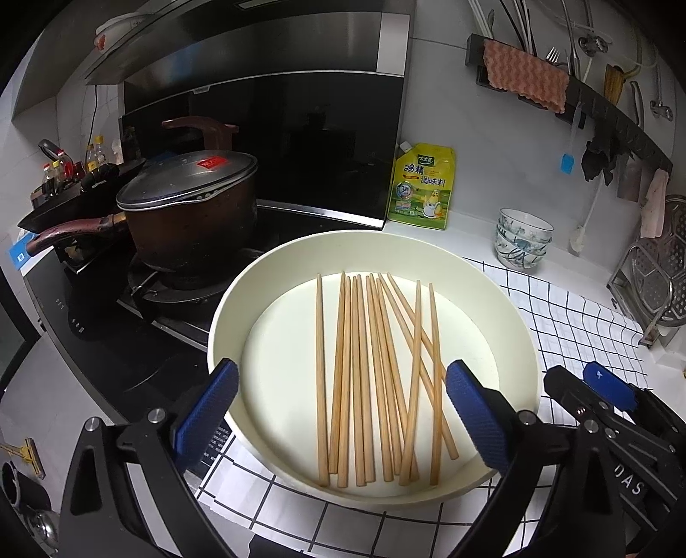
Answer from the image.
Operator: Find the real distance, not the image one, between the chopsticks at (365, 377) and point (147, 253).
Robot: About 0.279 meters.
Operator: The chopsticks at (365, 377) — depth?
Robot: The camera is 0.224 meters from the chopsticks at (365, 377).
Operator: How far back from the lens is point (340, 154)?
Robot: Looks like 0.451 meters.
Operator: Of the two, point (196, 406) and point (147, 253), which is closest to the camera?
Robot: Point (196, 406) is closer to the camera.
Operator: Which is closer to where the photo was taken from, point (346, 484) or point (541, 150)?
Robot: The nearer one is point (346, 484).
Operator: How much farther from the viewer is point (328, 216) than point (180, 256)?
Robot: 0.278 meters more distance.
